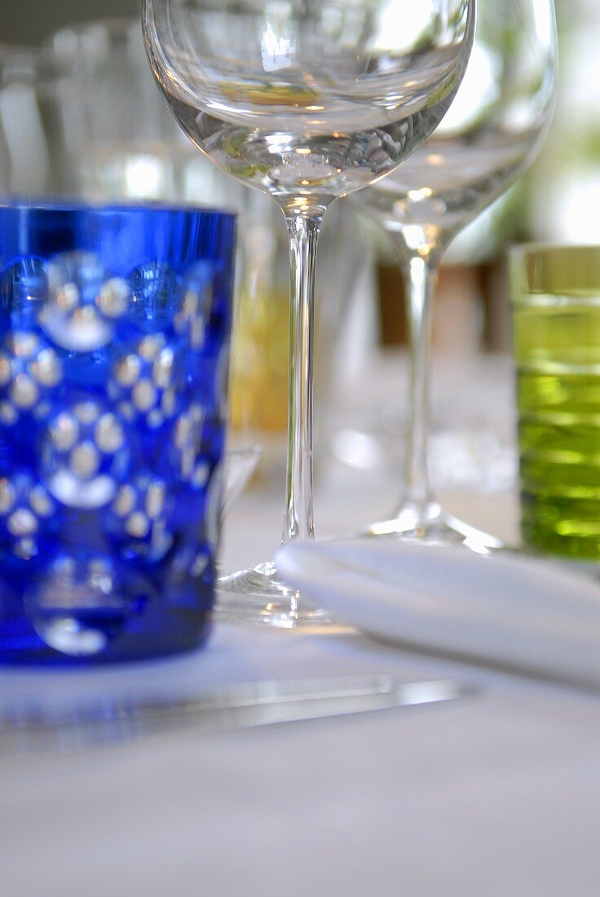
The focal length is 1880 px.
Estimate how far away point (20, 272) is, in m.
0.433
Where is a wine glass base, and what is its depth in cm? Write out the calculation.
Position in the image: (434, 528)
Edge pixels: (368, 527), (500, 541)
Apparent size = sqrt((500 - 368)**2 + (541 - 527)**2) = 133 px
Actual size ~ 4.1 cm
Distance from the camera = focal length * actual size / apparent size = 1880 * 4.1 / 133 = 58.0 cm
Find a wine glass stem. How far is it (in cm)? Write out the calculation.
Position in the image: (301, 370)
Edge pixels: (297, 537), (303, 204)
Apparent size = sqrt((303 - 297)**2 + (537 - 204)**2) = 333 px
Actual size ~ 8.5 cm
Distance from the camera = focal length * actual size / apparent size = 1880 * 8.5 / 333 = 48.0 cm
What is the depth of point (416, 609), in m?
0.432
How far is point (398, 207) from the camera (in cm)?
58.9
